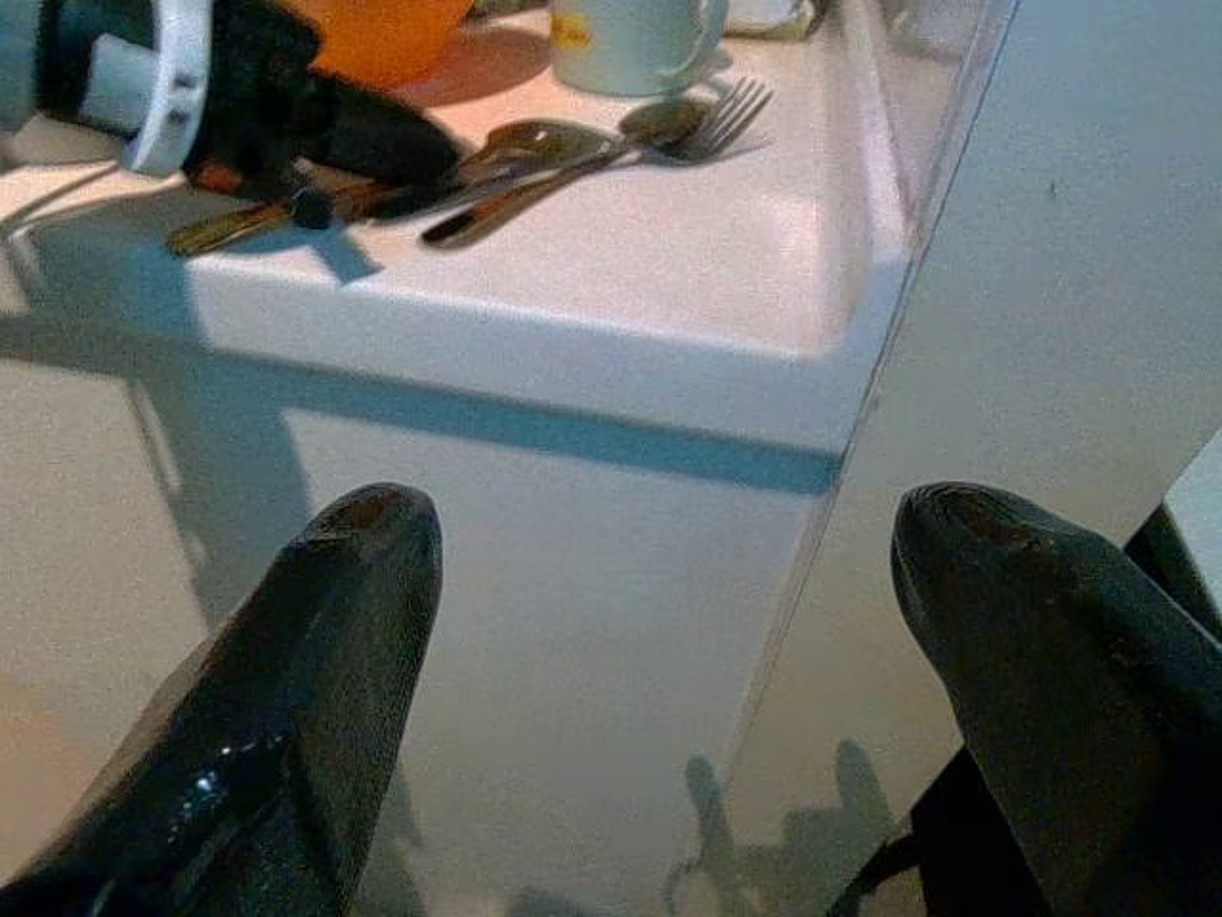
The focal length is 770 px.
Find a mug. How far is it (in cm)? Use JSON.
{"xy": [613, 46], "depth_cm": 37.7}
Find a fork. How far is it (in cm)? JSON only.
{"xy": [739, 106], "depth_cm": 37.8}
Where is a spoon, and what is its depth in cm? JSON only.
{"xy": [652, 125], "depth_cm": 35.3}
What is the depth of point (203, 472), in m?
0.348
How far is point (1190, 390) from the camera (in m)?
0.210
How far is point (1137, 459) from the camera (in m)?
0.228
